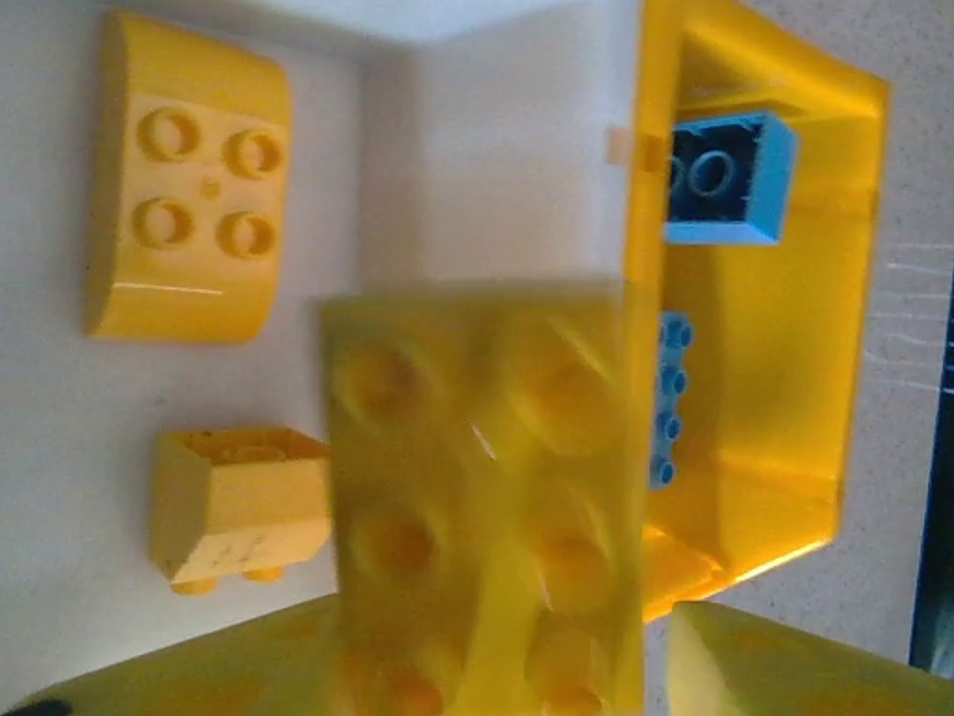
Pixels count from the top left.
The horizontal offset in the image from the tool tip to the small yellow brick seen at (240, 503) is 5.3 centimetres to the left.
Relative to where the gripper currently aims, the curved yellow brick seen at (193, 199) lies 6.1 centimetres to the left and 3.9 centimetres up.
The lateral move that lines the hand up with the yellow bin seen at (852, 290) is 9.9 centimetres to the right.
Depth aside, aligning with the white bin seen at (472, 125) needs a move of 1.0 centimetres to the left and 4.9 centimetres up.
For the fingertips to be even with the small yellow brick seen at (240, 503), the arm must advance 4.2 centimetres.
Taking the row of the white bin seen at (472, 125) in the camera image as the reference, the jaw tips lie below it.
